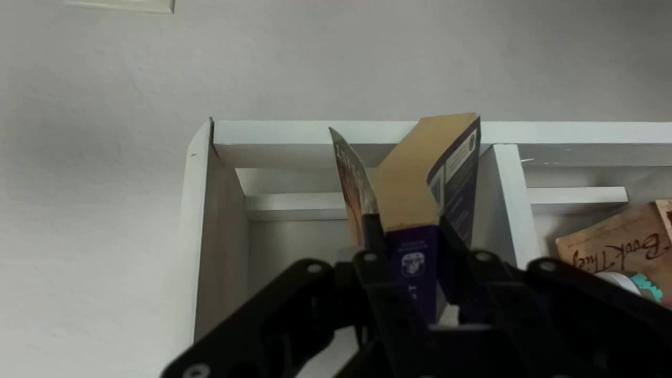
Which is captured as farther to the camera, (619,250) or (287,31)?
(287,31)

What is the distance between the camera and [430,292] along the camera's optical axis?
16.1 centimetres

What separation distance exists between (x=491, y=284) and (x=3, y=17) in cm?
61.3

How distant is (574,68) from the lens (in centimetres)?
55.4

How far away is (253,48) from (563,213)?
0.440m

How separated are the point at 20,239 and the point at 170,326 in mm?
182

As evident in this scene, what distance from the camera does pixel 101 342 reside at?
15.45 inches

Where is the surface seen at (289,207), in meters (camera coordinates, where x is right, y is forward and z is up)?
(-0.052, 0.402, -0.016)

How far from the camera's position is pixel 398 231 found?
0.148 meters

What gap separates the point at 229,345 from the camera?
8.8 centimetres

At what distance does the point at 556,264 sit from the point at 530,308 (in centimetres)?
3.4

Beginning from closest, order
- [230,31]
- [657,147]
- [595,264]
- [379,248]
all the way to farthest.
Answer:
[379,248]
[657,147]
[595,264]
[230,31]

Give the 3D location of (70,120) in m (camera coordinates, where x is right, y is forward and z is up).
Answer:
(-0.307, 0.441, 0.081)

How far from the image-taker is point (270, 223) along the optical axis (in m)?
0.437

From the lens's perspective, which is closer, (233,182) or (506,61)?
(233,182)

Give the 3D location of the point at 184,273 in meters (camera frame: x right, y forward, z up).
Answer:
(-0.091, 0.228, -0.049)

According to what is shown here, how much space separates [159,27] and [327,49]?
0.213m

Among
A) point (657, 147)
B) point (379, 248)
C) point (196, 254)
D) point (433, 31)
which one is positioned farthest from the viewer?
point (433, 31)

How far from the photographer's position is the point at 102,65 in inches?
18.20

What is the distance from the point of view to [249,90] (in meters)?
0.480

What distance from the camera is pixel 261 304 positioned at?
0.102 meters

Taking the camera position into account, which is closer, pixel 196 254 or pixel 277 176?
pixel 196 254

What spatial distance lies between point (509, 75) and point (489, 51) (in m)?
0.045
